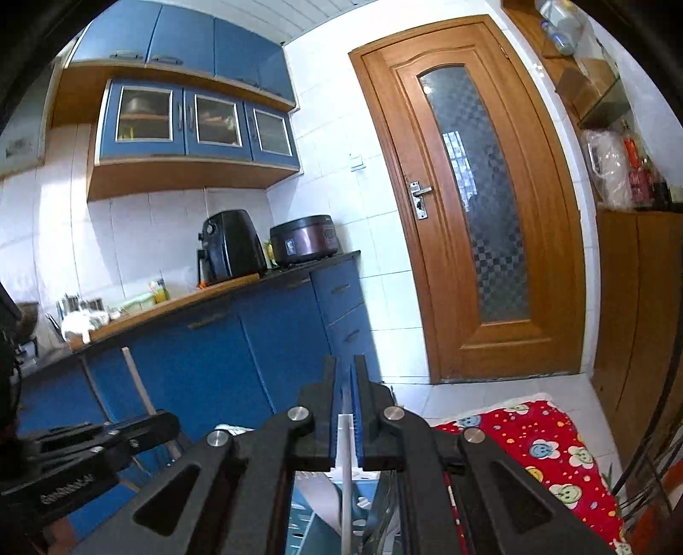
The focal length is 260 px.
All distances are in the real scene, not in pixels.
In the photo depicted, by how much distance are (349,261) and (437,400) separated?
844mm

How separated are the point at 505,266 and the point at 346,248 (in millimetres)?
819

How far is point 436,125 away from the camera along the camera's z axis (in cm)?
98.0

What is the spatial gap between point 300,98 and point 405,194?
0.910 m

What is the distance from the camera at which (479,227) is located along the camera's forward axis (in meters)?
1.040

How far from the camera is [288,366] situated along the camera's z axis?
87.8 cm

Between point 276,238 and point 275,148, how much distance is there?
513 millimetres

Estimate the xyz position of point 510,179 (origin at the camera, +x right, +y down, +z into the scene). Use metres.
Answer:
(0.744, -0.521, 0.899)

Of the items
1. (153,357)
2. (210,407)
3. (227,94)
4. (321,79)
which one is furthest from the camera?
(321,79)

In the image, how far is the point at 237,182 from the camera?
49.38 inches

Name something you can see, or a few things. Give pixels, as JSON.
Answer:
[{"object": "stick", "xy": [347, 483]}]

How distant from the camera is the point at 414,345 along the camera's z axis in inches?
53.53

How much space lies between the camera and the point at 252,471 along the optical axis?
0.178 feet

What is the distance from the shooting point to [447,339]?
1.247 m

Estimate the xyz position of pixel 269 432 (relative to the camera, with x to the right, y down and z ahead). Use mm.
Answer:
(-22, 40, 68)

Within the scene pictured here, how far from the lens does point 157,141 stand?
0.651 meters

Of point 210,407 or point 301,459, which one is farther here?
point 210,407

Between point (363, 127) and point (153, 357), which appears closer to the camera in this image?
point (153, 357)
